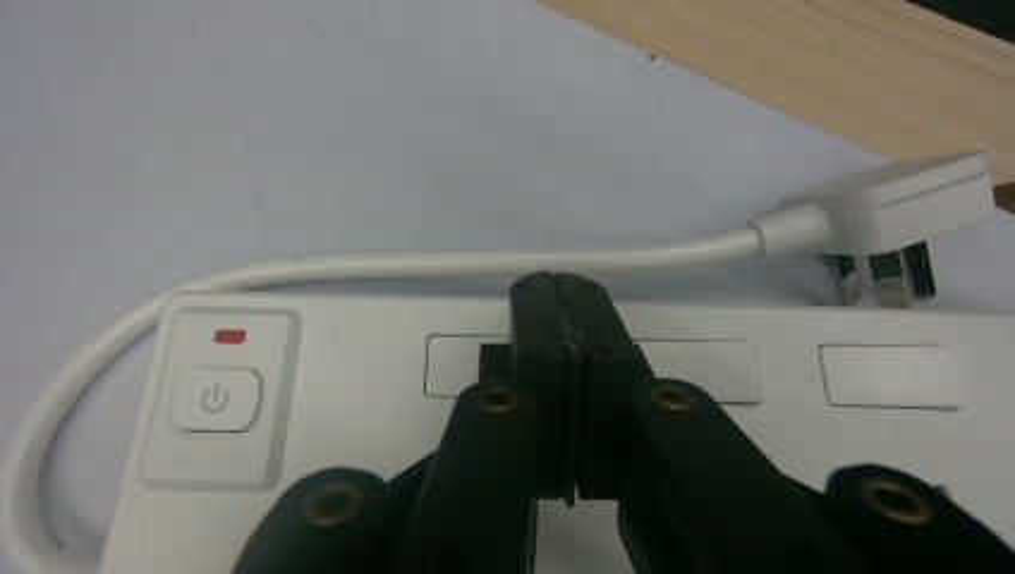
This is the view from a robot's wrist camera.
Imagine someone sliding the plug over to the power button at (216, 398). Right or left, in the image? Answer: Left
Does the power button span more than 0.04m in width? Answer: No
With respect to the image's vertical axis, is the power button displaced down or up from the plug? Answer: Down
